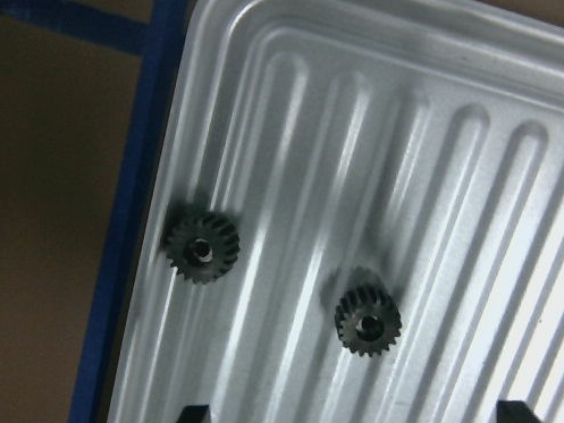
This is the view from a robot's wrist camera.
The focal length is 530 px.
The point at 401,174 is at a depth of 17.0 cm.
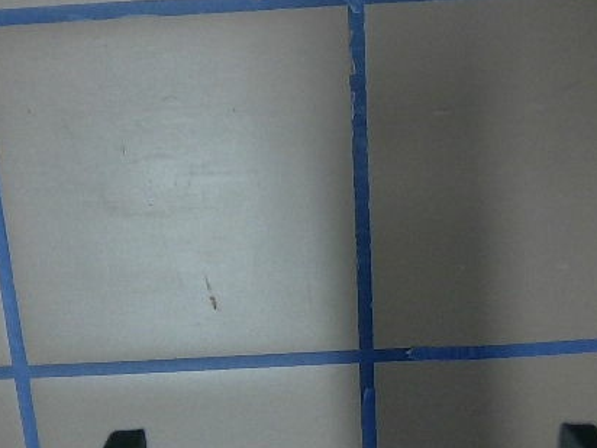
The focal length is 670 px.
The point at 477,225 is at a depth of 44.4 cm.
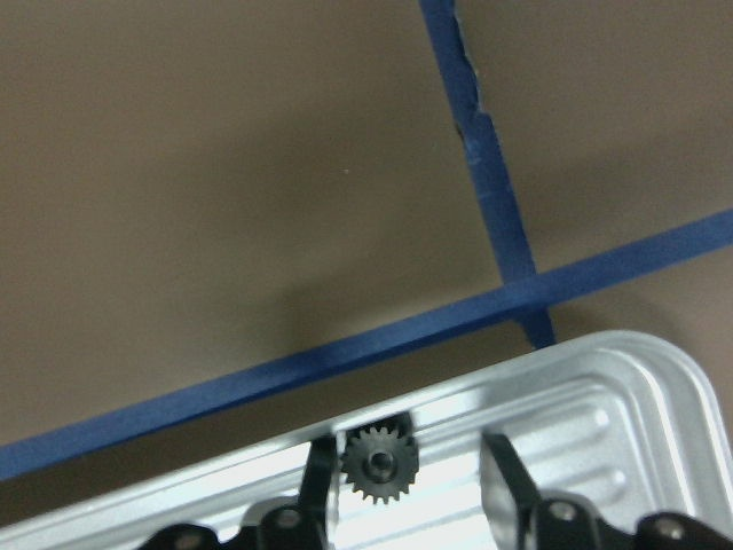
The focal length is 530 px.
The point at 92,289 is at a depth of 16.1 cm.
